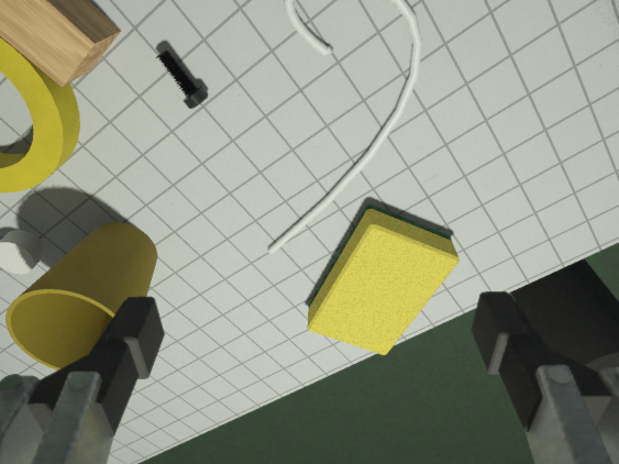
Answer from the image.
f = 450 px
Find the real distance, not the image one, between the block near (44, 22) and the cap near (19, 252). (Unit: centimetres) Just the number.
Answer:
18.5
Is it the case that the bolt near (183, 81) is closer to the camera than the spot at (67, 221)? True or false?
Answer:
true
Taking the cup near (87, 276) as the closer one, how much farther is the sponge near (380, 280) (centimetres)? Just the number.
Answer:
5.2
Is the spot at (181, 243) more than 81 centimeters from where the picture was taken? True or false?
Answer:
false
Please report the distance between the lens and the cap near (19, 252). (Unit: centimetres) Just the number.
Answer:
34.5
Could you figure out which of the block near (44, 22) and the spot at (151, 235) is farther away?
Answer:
spot at (151, 235)
